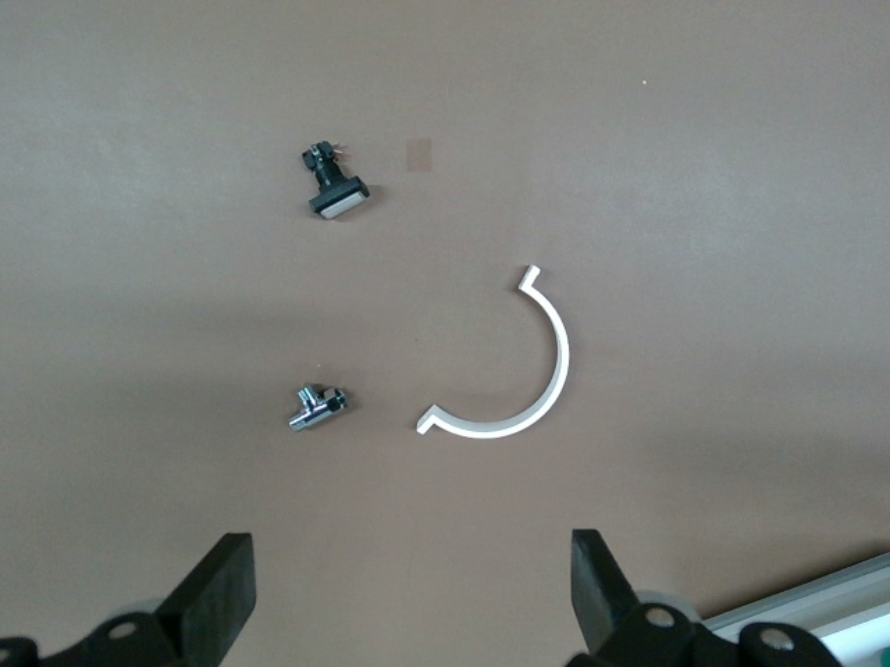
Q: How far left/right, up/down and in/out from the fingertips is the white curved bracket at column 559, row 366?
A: 0.115m right, 0.006m up and 0.353m forward.
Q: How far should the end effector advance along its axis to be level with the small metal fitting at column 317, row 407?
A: It's 0.355m.
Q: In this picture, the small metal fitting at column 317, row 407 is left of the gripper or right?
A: Confirmed: left.
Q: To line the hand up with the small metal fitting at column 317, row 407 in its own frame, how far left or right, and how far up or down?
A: It's 0.118m left and 0.035m down.
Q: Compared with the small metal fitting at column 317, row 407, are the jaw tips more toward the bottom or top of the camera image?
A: The jaw tips are nearer the bottom of the camera image than the small metal fitting at column 317, row 407.
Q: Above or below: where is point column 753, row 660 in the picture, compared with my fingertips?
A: In the picture, point column 753, row 660 is below the fingertips.
